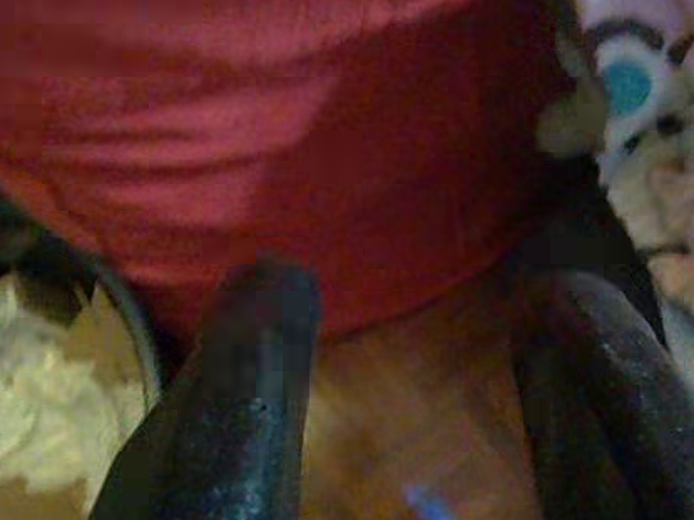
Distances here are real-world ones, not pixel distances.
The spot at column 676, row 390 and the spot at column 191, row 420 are 4.8 centimetres apart.
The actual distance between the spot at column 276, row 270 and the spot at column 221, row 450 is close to 3.7 centimetres.
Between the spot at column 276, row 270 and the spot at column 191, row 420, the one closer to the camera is the spot at column 191, row 420.
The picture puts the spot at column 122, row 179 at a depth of 31.1 centimetres.
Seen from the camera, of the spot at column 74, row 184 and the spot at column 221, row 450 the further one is the spot at column 74, row 184.
